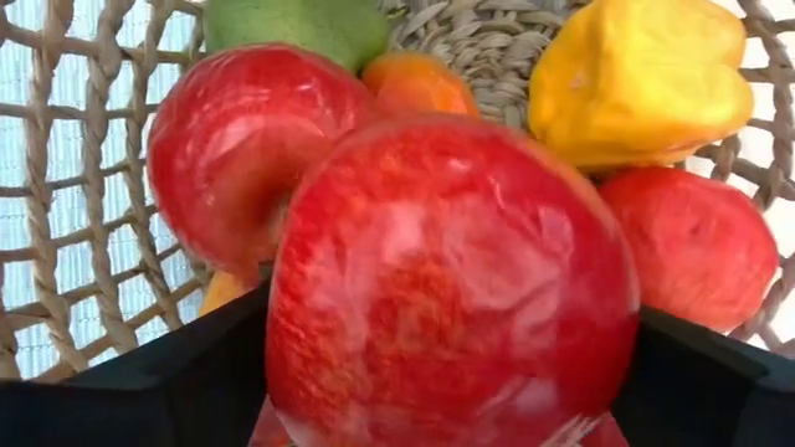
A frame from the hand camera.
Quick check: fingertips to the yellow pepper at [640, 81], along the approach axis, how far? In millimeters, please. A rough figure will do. 65 millimetres
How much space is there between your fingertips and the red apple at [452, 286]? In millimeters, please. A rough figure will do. 43 millimetres
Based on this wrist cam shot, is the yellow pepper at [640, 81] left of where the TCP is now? No
